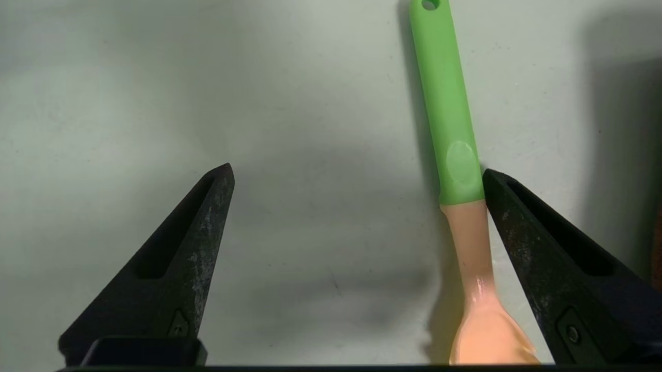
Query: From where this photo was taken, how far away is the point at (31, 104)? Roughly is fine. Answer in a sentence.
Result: Looking through the camera, the point at (31, 104) is about 14 centimeters away.
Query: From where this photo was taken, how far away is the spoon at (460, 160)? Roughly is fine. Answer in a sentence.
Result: Looking through the camera, the spoon at (460, 160) is about 12 centimeters away.
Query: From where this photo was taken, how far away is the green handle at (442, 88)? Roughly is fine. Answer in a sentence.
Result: Looking through the camera, the green handle at (442, 88) is about 12 centimeters away.
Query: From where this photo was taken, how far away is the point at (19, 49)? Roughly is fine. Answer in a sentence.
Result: Looking through the camera, the point at (19, 49) is about 14 centimeters away.
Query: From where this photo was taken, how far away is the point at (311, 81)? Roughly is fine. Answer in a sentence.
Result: Looking through the camera, the point at (311, 81) is about 13 centimeters away.
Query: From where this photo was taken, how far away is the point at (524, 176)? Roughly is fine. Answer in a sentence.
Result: Looking through the camera, the point at (524, 176) is about 13 centimeters away.
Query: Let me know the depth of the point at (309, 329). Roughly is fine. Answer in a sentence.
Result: The point at (309, 329) appears at a camera distance of 14 centimeters.
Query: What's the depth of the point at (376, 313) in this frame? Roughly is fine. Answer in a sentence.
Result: The point at (376, 313) appears at a camera distance of 14 centimeters.
